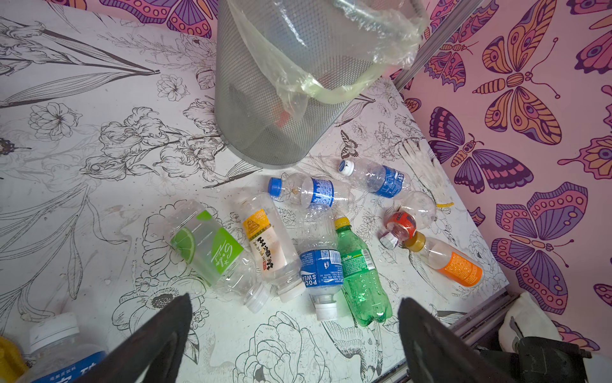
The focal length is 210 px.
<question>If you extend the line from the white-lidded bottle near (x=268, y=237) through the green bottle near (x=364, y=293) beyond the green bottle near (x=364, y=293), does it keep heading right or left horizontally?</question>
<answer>right</answer>
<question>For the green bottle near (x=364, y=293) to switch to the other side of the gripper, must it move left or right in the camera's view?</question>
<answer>left</answer>
